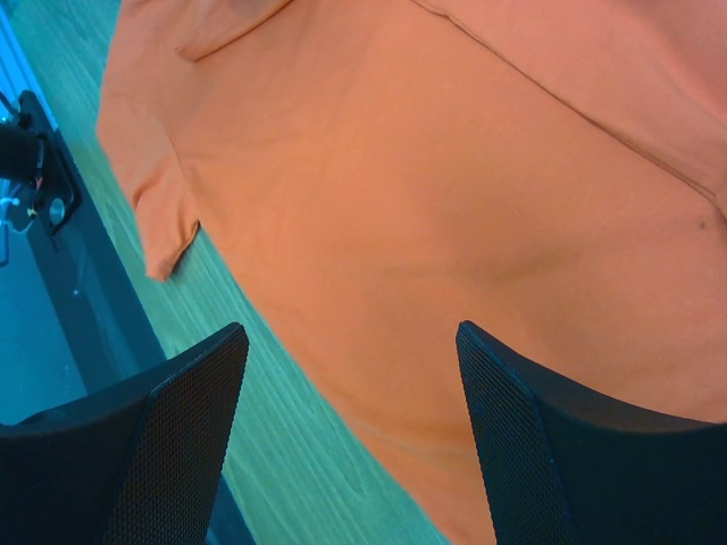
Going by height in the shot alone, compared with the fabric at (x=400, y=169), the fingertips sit lower.
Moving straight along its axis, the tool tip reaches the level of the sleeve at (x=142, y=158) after 0.29 m.
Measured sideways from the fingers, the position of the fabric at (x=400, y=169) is 0.03 m to the right.
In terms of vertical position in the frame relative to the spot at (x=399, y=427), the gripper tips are further up.
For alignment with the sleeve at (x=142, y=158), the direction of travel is left.
